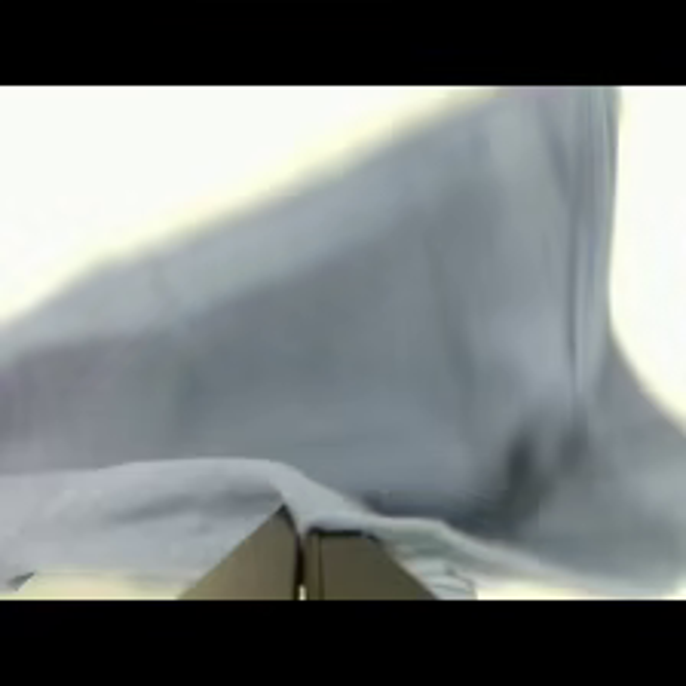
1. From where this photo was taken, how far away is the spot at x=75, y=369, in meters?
Roughly 0.392m.
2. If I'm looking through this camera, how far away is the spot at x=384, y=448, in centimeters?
Around 31.9cm.
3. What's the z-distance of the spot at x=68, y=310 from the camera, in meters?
0.402m.
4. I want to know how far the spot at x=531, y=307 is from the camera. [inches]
The camera is 11.5in from the spot at x=531, y=307.
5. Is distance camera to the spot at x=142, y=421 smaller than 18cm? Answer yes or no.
No.
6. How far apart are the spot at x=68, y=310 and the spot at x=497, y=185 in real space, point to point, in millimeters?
About 243mm apart.
